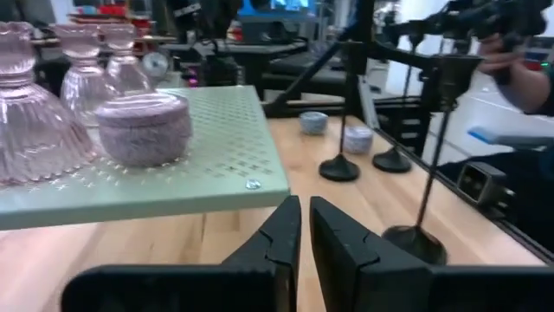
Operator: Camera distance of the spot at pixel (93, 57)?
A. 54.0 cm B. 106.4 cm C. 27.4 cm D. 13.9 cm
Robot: C
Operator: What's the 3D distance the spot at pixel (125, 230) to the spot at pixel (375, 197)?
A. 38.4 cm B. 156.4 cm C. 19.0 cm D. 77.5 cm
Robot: A
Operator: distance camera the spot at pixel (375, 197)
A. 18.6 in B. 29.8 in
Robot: A
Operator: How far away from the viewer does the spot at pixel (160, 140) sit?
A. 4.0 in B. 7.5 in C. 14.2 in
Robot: B
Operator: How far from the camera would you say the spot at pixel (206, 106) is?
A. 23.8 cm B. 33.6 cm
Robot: B
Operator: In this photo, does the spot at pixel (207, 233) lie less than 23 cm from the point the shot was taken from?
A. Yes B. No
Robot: B
